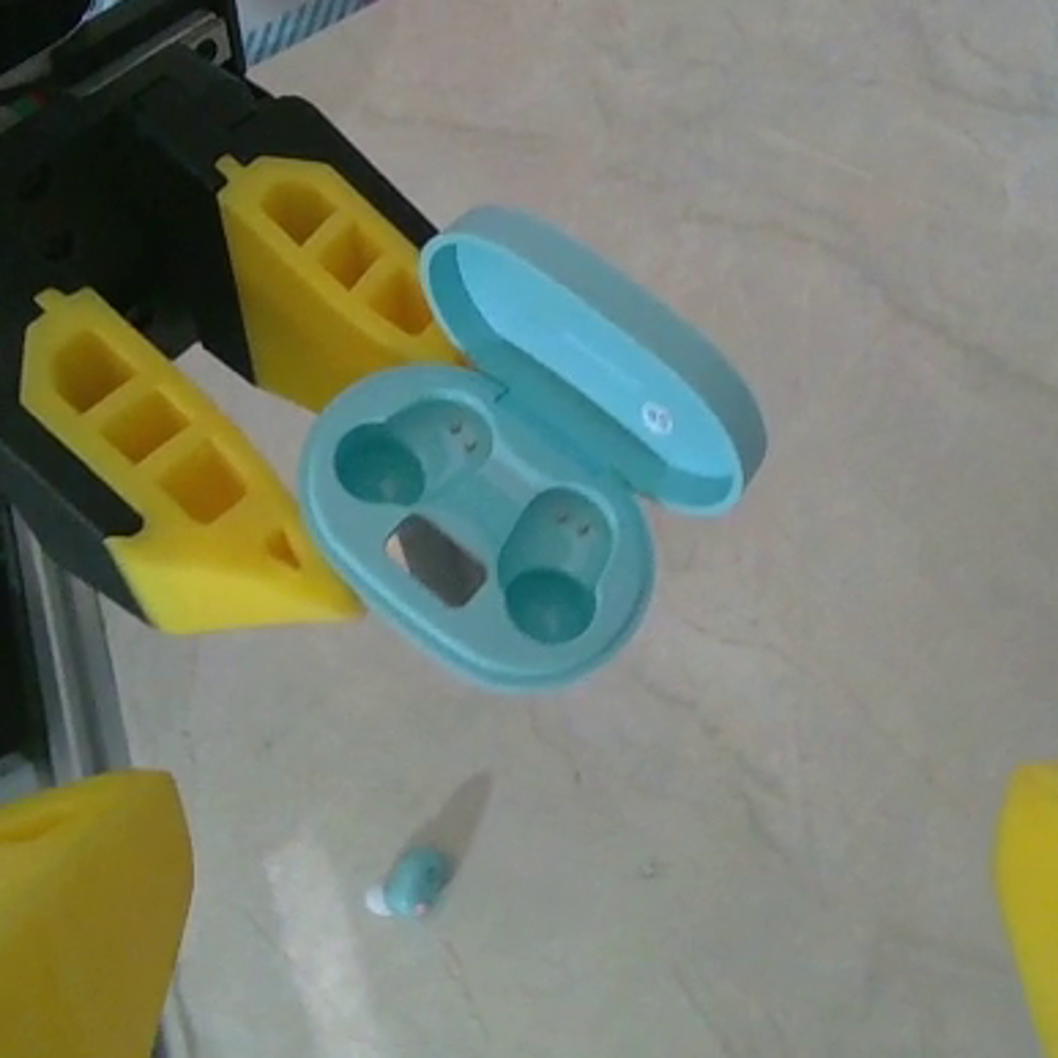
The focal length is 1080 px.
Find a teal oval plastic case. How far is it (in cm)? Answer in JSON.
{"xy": [466, 496], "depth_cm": 16.6}
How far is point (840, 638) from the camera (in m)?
0.369
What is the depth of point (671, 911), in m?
0.336
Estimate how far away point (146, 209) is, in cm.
19.2
